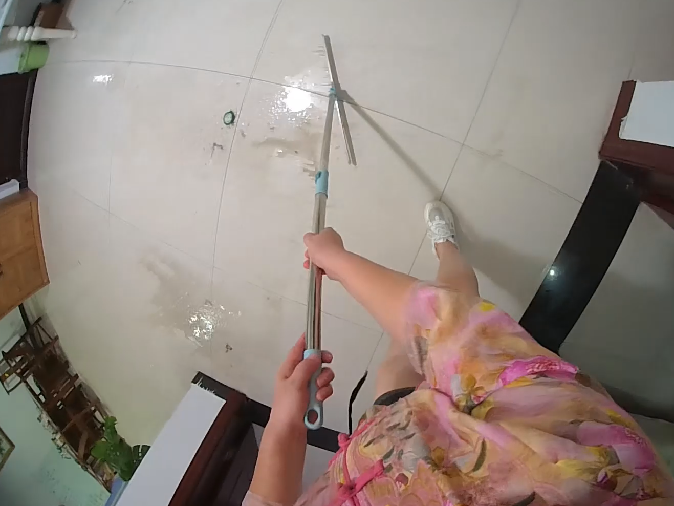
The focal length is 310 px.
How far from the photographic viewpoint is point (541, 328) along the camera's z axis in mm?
1073

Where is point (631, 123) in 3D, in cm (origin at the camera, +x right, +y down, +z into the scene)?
(93.0, -43.9, 60.8)

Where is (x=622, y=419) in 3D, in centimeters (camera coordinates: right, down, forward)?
(14.9, 9.4, 9.7)

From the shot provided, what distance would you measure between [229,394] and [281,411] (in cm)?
152.7

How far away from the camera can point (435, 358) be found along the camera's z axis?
0.815 ft

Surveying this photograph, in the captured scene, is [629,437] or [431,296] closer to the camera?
[629,437]

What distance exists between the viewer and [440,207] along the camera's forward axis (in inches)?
38.96

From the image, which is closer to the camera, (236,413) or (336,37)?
(336,37)

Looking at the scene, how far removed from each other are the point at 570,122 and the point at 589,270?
59.7 centimetres

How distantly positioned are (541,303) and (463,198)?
555 mm

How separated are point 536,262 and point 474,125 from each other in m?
0.552

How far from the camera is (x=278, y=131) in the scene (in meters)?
1.070

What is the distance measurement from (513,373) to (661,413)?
6.731 feet

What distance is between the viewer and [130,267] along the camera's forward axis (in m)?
1.520

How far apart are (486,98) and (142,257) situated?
1702 millimetres

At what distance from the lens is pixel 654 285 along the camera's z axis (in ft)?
2.860

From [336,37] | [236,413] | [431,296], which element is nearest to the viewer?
[431,296]

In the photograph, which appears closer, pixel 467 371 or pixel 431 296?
pixel 467 371

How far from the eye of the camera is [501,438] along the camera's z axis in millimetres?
119

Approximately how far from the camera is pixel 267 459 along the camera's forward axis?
32.5 centimetres

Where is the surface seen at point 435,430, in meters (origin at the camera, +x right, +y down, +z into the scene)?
(0.069, 0.135, 0.200)

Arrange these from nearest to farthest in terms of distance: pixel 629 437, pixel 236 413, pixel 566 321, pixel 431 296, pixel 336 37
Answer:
pixel 629 437 < pixel 431 296 < pixel 336 37 < pixel 566 321 < pixel 236 413

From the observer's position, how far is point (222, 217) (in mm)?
1243
